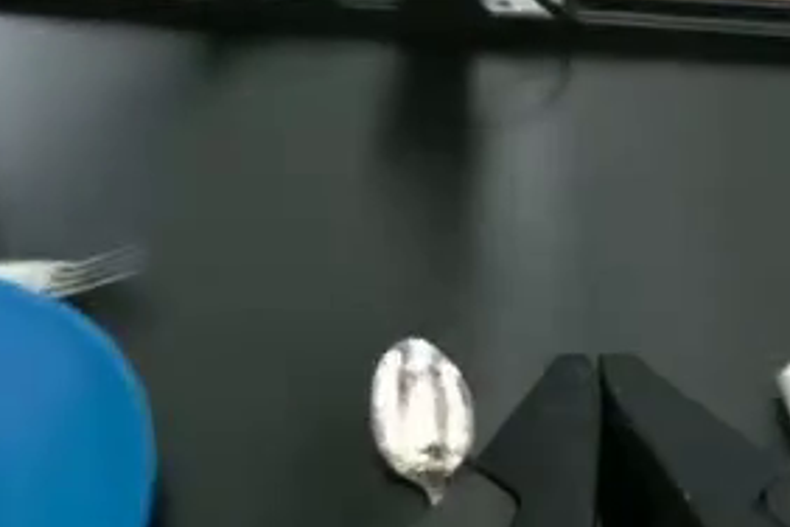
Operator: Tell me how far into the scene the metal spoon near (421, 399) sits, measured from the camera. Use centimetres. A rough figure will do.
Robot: The metal spoon near (421, 399) sits about 32 cm away.
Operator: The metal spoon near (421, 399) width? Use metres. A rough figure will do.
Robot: Something like 0.04 m.
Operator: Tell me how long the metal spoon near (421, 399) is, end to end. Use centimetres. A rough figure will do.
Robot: My estimate is 5 cm.
